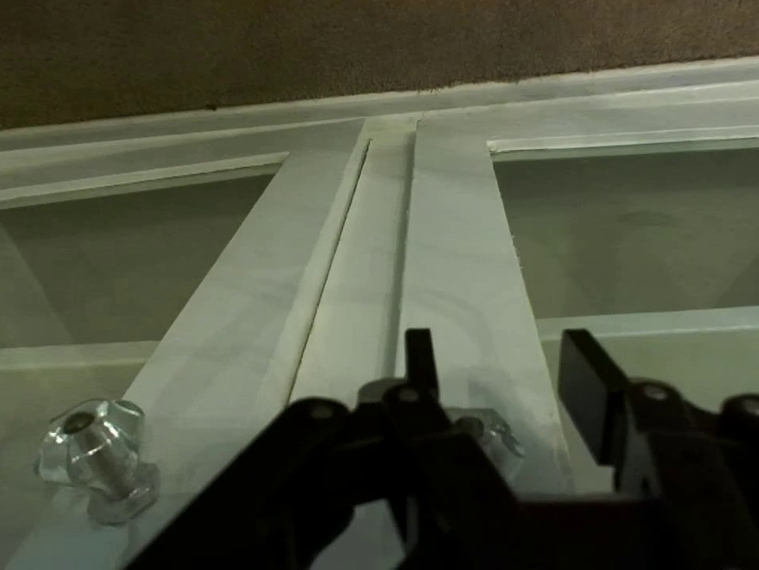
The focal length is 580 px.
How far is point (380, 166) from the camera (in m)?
0.452
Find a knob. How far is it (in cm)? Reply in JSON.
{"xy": [89, 450], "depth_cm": 15.9}
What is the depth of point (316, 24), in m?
0.593
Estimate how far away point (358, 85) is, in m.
0.620
